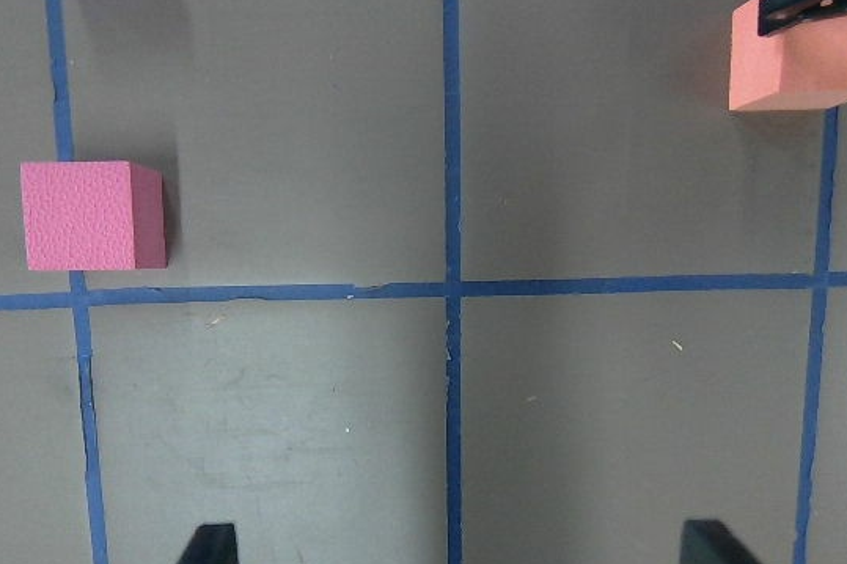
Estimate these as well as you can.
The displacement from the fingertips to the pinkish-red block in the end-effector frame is 7 inches left, 2 inches up and 10 inches forward.
